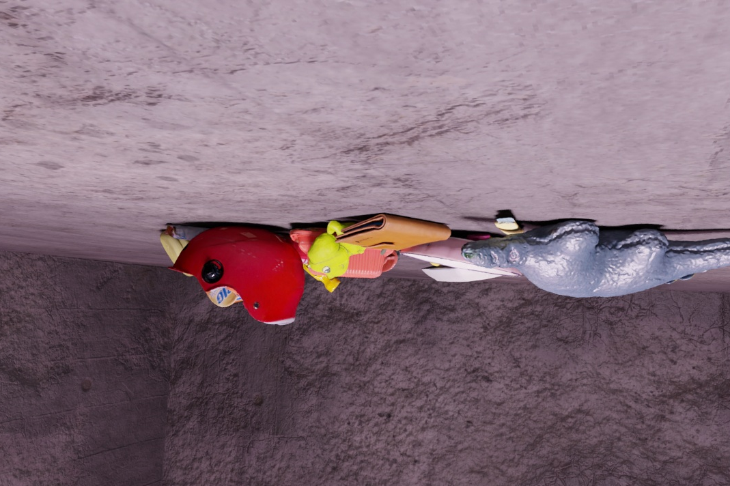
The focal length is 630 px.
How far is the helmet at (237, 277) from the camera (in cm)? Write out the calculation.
Endpoints: (183, 247), (303, 293)
Physical span ≈ 22.2 cm
Span in pixels = √((303 − 183)² + (293 − 247)²) = 129 px
Depth = focal length × physical span ÷ span in pixels = 630 × 22.2 ÷ 129 = 108.4 cm
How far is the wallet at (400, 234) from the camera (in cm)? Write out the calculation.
Endpoints: (343, 229), (449, 237)
Physical span ≈ 15.3 cm
Span in pixels = √((449 − 343)² + (237 − 229)²) = 106 px
Depth = focal length × physical span ÷ span in pixels = 630 × 15.3 ÷ 106 = 90.9 cm
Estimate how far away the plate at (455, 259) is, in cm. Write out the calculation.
Endpoints: (401, 252), (518, 272)
Physical span ≈ 19.1 cm
Span in pixels = √((518 − 401)² + (272 − 252)²) = 119 px
Depth = focal length × physical span ÷ span in pixels = 630 × 19.1 ÷ 119 = 101.1 cm
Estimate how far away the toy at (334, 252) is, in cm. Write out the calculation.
Endpoints: (344, 227), (307, 269)
Physical span ≈ 8.6 cm
Span in pixels = √((344 − 307)² + (269 − 227)²) = 56 px
Depth = focal length × physical span ÷ span in pixels = 630 × 8.6 ÷ 56 = 96.8 cm
